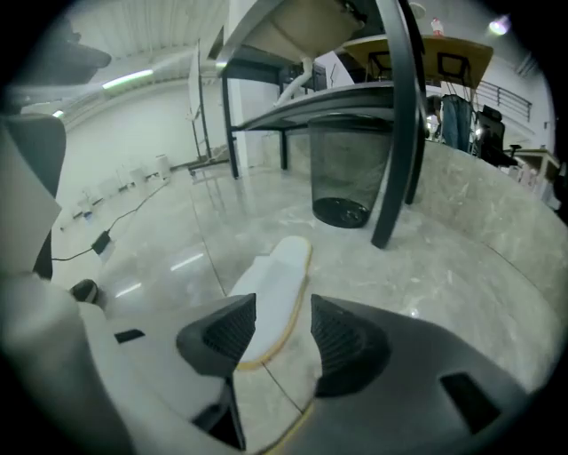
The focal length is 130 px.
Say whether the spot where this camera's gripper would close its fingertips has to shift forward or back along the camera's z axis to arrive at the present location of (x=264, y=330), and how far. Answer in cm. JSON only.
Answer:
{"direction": "forward", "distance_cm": 4.5}

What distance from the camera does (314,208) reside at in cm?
39.3

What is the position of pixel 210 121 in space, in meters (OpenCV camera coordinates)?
(-2.177, -3.268, 3.081)

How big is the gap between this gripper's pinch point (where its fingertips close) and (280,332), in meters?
0.089

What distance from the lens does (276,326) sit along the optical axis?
15.5cm

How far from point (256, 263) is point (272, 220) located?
0.539 feet

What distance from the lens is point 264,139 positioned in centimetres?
116.0

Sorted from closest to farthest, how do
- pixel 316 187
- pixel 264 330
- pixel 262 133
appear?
pixel 264 330, pixel 316 187, pixel 262 133

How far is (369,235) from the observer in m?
0.309

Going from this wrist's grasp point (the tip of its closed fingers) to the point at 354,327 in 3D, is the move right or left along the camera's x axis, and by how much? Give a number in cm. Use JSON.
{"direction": "right", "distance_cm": 4.1}

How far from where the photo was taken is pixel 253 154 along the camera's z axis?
4.058 ft

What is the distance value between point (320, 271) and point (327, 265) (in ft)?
0.070

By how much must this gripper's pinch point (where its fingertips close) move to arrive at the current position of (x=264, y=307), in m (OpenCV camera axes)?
(-0.021, 0.060, 0.074)

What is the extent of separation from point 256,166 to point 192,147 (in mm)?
3417

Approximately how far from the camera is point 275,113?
44.2cm

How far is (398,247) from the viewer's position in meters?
0.265

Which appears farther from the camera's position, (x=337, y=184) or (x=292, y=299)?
(x=337, y=184)

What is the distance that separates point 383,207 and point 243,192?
568mm

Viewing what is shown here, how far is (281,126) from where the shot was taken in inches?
32.13

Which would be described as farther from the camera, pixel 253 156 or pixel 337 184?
pixel 253 156

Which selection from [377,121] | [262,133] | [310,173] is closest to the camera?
[377,121]

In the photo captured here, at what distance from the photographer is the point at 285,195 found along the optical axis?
0.559m

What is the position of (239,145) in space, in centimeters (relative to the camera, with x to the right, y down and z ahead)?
(-46.9, -90.2, 125.1)

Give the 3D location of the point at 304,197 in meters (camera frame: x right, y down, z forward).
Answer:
(0.086, -0.129, 0.524)

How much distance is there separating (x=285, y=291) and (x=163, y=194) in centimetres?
114.0

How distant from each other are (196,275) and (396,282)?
1.250 ft

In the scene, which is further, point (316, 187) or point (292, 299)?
point (316, 187)
